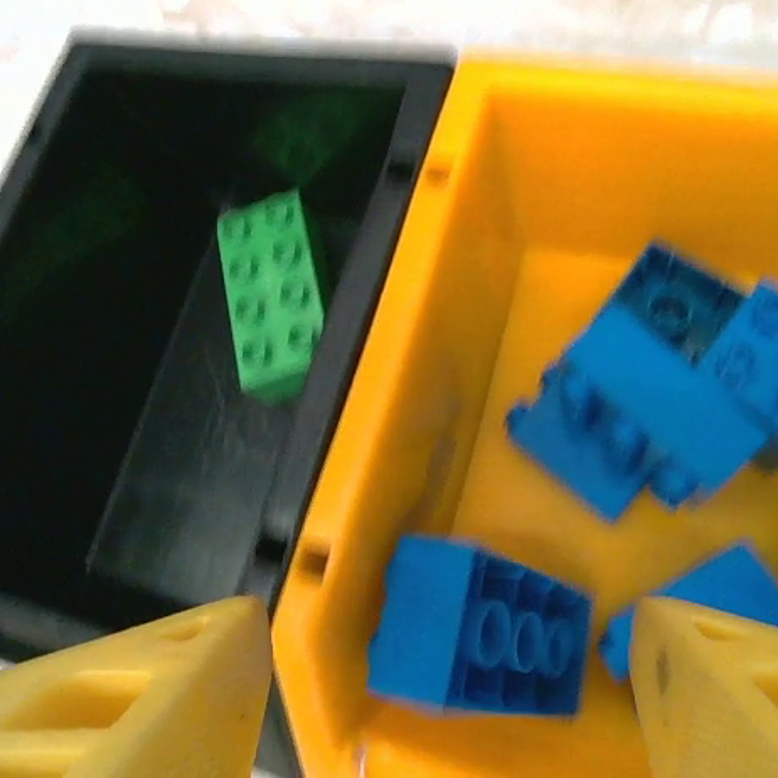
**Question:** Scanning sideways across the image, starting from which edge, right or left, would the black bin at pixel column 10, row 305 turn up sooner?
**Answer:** Left.

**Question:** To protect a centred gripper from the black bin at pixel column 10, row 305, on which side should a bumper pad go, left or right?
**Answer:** Left.

